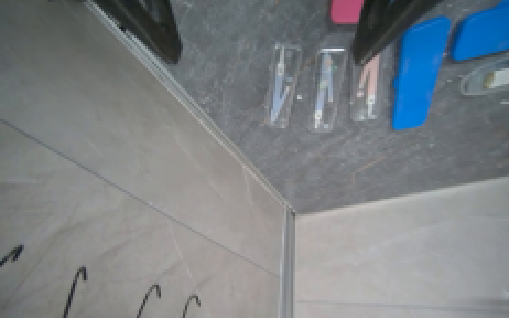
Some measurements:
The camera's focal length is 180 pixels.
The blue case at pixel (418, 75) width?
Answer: 0.057 metres
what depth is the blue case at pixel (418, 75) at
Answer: 0.257 metres
